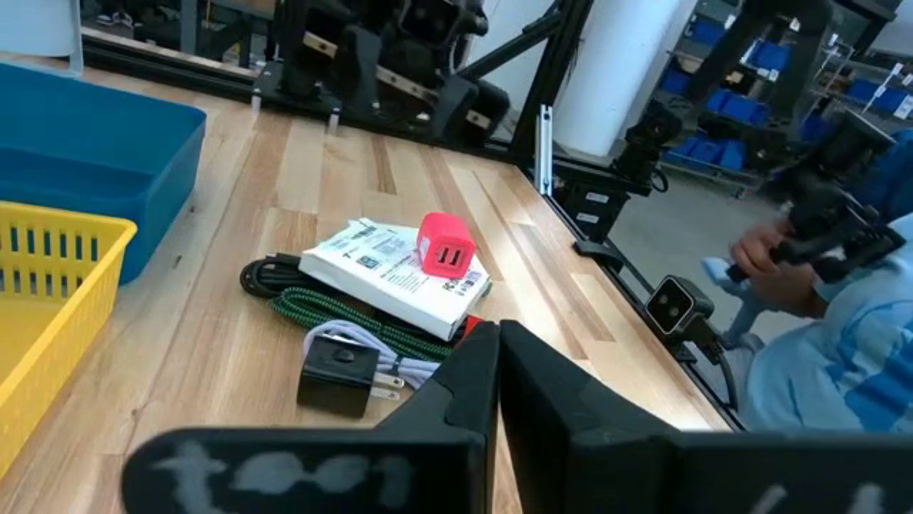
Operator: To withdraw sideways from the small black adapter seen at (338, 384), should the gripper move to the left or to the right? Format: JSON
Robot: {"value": "right"}
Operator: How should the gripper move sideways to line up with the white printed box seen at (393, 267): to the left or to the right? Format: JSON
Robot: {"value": "left"}
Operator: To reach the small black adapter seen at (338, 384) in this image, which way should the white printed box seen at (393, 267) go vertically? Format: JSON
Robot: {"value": "down"}
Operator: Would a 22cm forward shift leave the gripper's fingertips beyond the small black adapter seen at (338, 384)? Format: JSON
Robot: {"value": true}
